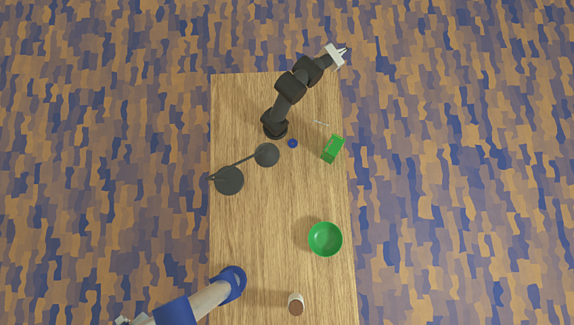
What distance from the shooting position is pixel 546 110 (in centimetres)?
219.8

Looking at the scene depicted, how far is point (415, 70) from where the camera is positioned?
7.457 ft

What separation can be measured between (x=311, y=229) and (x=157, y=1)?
2.177 metres

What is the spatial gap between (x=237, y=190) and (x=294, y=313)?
0.588 meters

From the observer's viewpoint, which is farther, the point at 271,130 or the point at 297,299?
the point at 271,130

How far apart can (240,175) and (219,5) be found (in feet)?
5.245

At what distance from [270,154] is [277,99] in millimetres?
240

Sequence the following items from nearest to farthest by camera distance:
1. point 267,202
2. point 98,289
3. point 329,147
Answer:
point 329,147
point 267,202
point 98,289

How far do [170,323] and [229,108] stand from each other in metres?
1.025

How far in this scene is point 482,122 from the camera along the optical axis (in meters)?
2.183

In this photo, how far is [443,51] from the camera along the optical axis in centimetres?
230.4

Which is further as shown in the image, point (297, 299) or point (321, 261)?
point (321, 261)

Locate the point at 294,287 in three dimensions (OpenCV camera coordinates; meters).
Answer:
(0.035, 0.561, 1.396)

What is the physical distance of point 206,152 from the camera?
2.160 metres

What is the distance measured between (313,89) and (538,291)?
1.895m

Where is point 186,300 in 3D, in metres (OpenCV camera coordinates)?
(-0.289, 0.396, 0.892)

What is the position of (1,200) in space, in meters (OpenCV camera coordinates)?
(-1.938, 0.255, 2.105)

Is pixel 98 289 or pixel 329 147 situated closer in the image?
pixel 329 147

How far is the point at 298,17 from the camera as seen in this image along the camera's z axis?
237.7 centimetres

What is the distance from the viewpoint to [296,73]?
1.274m

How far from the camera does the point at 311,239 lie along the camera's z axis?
4.640 feet

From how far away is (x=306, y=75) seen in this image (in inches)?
50.35

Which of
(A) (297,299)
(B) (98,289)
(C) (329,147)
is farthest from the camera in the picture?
(B) (98,289)
